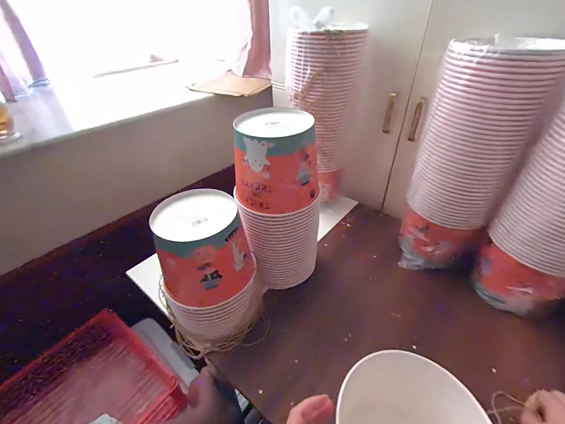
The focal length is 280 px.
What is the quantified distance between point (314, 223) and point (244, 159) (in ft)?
0.693

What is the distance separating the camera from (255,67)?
3.894 feet

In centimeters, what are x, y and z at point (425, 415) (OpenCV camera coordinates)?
(18.4, 26.3, 36.1)

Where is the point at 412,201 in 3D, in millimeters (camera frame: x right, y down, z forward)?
(274, -23, 588)

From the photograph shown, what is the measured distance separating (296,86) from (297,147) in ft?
0.880

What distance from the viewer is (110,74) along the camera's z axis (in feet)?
5.552

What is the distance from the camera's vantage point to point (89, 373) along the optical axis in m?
0.856

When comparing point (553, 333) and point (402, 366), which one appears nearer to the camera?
point (402, 366)

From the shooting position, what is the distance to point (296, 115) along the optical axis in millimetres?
501

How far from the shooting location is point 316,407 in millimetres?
303

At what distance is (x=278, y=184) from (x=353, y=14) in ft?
6.515

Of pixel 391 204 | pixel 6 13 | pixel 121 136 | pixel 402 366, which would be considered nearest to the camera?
pixel 402 366

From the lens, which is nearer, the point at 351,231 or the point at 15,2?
the point at 351,231

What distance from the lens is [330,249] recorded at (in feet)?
2.297

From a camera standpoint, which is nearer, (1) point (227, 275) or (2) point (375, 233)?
(1) point (227, 275)

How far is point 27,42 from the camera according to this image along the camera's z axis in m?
1.305

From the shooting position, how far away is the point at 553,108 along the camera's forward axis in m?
0.403

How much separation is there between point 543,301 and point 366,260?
32.2 centimetres

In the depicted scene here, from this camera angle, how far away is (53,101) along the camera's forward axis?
51.60 inches

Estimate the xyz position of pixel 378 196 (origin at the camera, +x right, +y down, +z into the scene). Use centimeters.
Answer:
(28.3, -4.5, 82.0)

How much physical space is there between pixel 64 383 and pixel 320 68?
112.9 cm

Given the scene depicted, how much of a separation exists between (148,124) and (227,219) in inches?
18.89

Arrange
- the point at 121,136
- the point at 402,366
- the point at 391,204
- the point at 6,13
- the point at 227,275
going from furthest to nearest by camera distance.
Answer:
the point at 6,13, the point at 391,204, the point at 121,136, the point at 227,275, the point at 402,366
